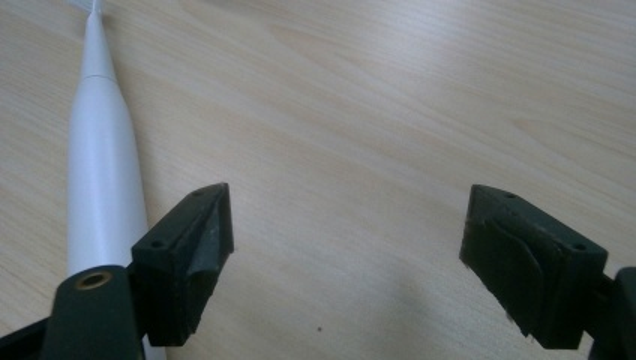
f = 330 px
Along the viewing direction, how far away is the toothbrush near (101, 173)? -> Estimated at 126 millimetres.
Find the distance between the surface at (153, 77) and the camera. -> Approximately 176 millimetres.
what is distance of the surface at (236, 144) to the camera -> The camera is 157 millimetres from the surface at (236, 144).
